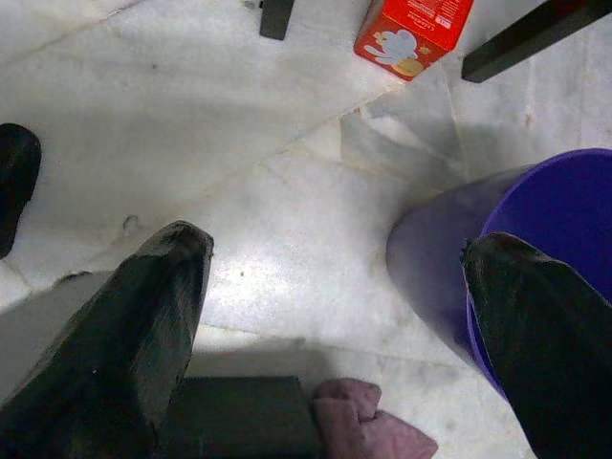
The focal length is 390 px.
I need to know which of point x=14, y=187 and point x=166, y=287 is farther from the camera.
point x=14, y=187

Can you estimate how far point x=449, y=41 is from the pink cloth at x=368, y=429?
22.1 inches

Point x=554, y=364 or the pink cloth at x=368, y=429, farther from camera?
the pink cloth at x=368, y=429

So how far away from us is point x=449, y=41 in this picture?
20.0 inches

